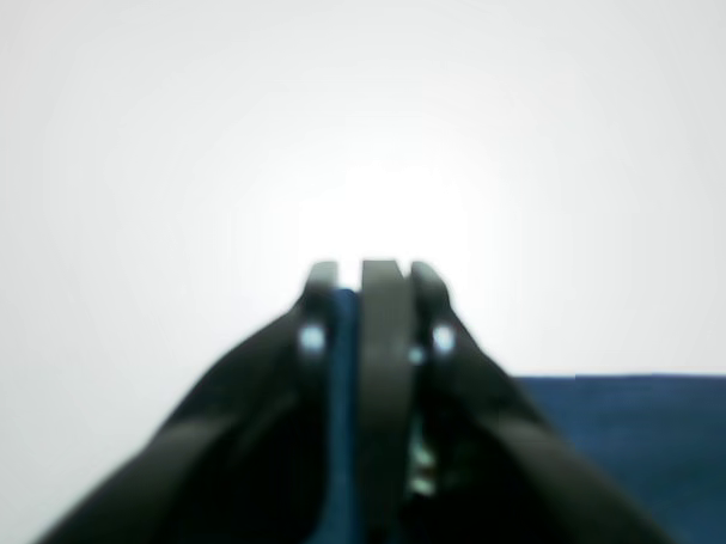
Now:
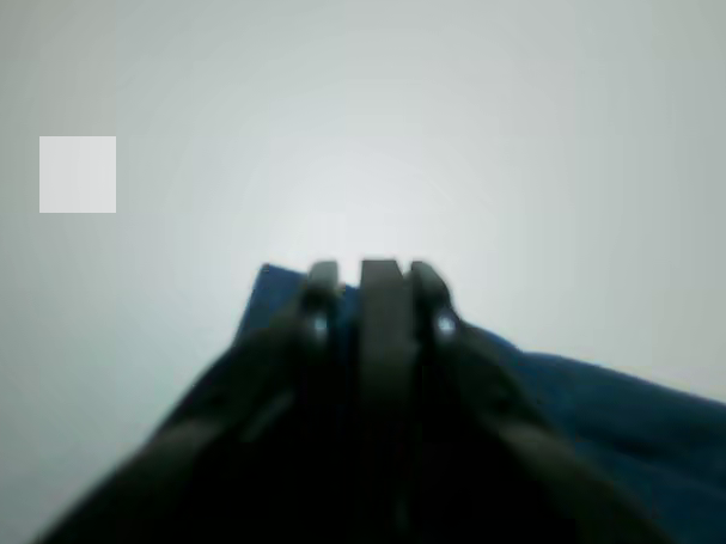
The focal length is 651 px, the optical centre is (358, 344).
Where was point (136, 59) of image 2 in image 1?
out of view
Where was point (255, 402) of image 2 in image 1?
on the gripper
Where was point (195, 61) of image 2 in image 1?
out of view
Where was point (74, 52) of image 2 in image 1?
out of view
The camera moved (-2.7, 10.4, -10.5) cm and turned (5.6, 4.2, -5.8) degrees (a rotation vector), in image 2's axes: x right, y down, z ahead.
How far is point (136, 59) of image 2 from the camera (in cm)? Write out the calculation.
In image 1: out of view, so can't triangulate
Estimated depth ≈ 23.6 cm
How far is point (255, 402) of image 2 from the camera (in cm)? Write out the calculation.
In image 1: it moves with the camera, so can't triangulate
Estimated depth ≈ 8.8 cm
